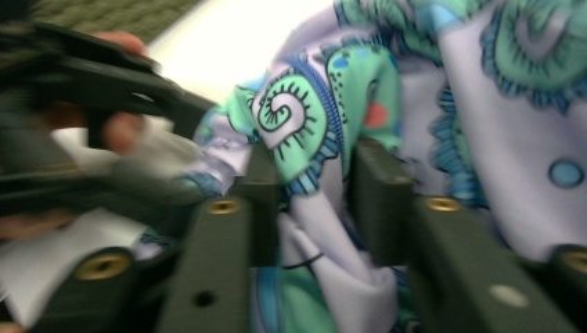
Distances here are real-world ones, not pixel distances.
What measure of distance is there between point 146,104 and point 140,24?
17.6 centimetres

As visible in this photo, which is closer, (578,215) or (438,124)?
(578,215)

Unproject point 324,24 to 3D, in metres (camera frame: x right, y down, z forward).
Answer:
(0.013, -0.059, 0.124)

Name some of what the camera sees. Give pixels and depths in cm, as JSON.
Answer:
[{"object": "cloth", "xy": [500, 125], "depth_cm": 9.7}]

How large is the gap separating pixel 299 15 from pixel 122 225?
0.670 ft

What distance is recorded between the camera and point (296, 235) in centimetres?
9.2

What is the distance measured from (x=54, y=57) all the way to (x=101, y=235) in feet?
0.325

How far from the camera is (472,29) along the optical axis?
3.94 inches

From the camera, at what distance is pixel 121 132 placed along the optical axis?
16.5cm

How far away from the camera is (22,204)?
9.1 cm

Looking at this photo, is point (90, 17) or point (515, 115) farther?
point (90, 17)

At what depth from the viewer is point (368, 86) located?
0.108 metres

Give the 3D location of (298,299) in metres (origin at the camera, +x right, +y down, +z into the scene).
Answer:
(0.002, 0.040, 0.091)

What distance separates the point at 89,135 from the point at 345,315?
0.165m

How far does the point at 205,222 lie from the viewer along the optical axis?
69 millimetres

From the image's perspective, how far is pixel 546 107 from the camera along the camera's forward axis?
9.1cm

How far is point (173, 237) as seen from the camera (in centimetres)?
9.0

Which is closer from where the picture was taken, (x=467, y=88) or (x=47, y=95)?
(x=467, y=88)
